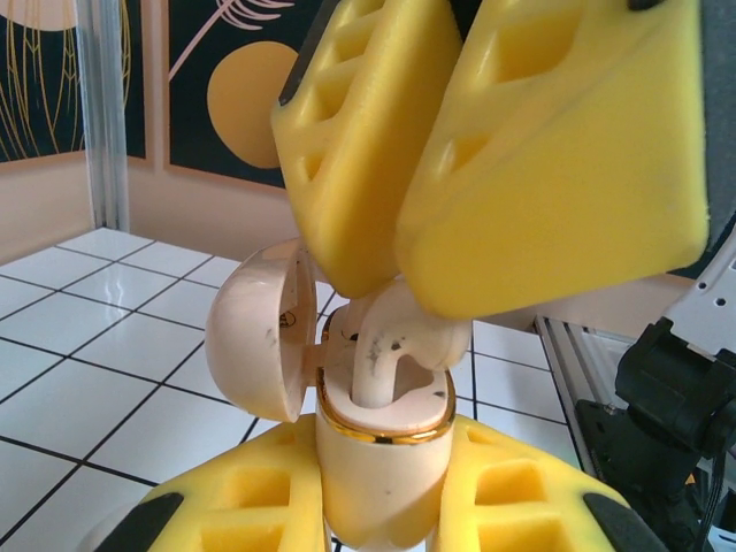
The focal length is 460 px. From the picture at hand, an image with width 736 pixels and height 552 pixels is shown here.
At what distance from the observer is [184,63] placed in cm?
67.3

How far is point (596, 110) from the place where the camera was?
0.148 ft

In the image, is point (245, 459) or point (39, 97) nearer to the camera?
point (245, 459)

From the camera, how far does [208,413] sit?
1.322 ft

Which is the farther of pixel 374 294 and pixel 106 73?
pixel 106 73

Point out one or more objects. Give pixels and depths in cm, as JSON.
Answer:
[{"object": "lid", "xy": [259, 328], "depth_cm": 6.5}, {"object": "case", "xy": [380, 460], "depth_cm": 6.3}]

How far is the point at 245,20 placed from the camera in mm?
636

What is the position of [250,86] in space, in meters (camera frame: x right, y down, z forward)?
(-0.171, -0.284, 0.669)

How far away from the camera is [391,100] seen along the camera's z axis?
0.07 metres

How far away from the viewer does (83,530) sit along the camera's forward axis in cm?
29.2

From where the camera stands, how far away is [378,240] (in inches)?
2.86

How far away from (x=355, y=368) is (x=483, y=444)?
0.03 meters

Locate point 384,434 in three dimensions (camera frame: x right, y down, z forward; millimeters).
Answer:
(3, 22, 63)

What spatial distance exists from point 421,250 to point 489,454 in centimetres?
4.0

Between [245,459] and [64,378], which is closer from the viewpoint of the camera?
[245,459]

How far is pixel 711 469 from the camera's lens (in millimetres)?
412

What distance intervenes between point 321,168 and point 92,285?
596 millimetres

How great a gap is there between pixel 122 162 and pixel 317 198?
80.4 centimetres
